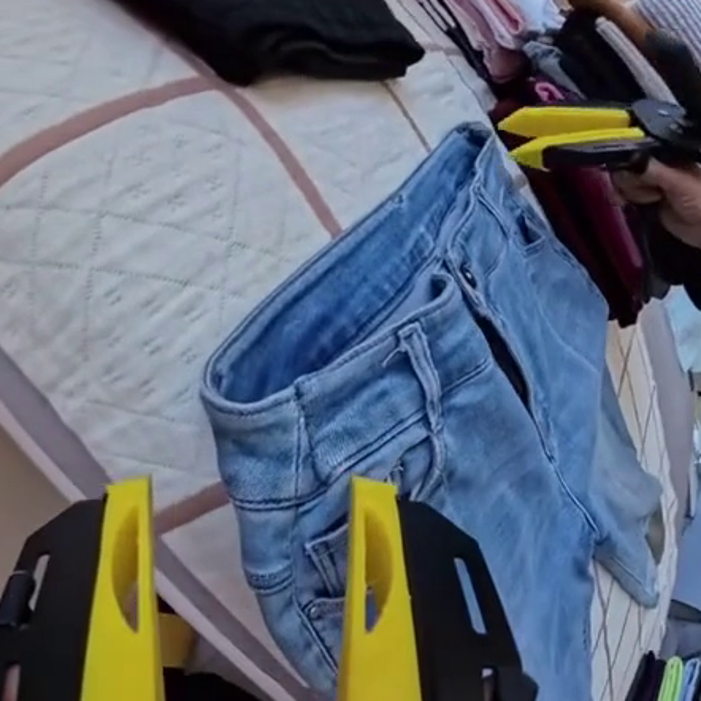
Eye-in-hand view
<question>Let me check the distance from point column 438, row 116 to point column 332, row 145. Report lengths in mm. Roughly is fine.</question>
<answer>Straight line: 237 millimeters.</answer>
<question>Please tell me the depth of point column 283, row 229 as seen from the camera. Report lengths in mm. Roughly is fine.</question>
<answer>The depth is 270 millimeters.</answer>
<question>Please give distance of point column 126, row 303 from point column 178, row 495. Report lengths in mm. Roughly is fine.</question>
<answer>The distance is about 111 millimeters.</answer>
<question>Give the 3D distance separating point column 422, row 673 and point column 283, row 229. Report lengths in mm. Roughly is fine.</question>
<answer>I get 247 millimeters.</answer>
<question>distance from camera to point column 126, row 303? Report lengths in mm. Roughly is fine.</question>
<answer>210 millimeters or so.</answer>
